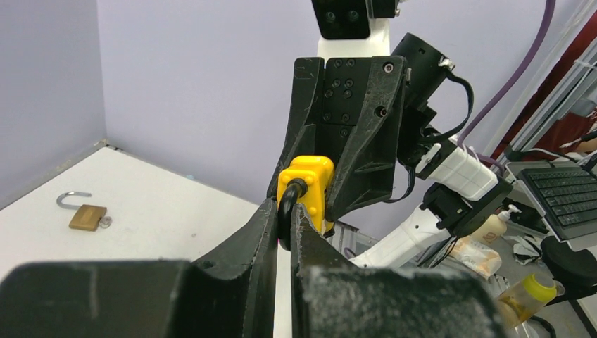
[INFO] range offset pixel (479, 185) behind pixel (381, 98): 25.8 centimetres
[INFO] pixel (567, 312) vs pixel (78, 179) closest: pixel (78, 179)
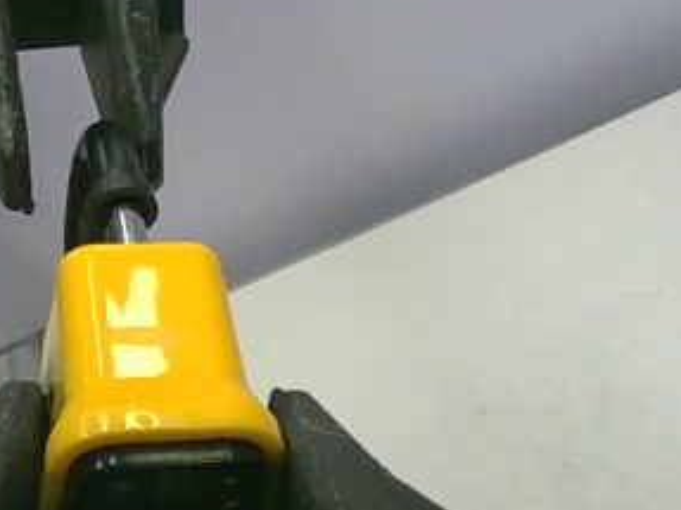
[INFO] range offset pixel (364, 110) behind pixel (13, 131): 71.6 centimetres
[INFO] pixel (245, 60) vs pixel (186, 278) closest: pixel (186, 278)
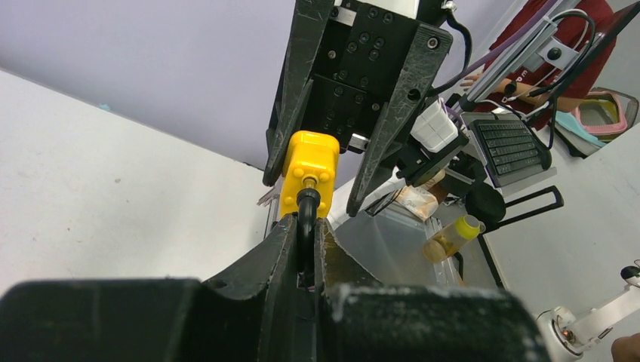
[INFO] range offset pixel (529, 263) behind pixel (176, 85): 145.8 centimetres
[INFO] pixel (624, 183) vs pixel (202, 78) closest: pixel (202, 78)
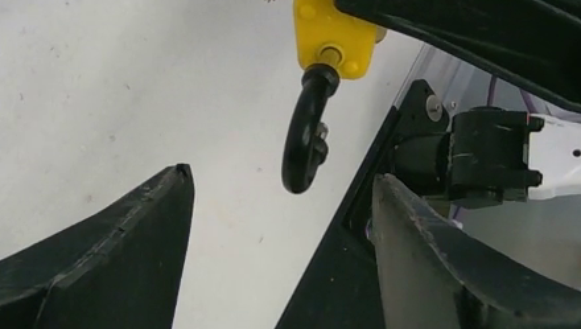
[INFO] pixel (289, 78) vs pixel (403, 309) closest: pixel (403, 309)
